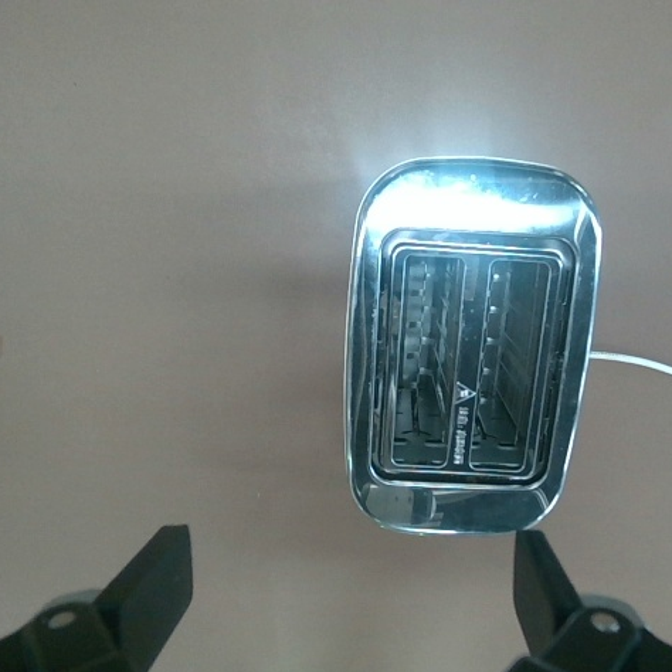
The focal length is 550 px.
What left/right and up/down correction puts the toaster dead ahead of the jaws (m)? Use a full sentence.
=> Lining the jaws up with the toaster requires a translation of 0.060m to the right and 0.026m up.
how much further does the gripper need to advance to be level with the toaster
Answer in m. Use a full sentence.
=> The remaining forward travel before the fingers are even with the toaster is 0.187m.
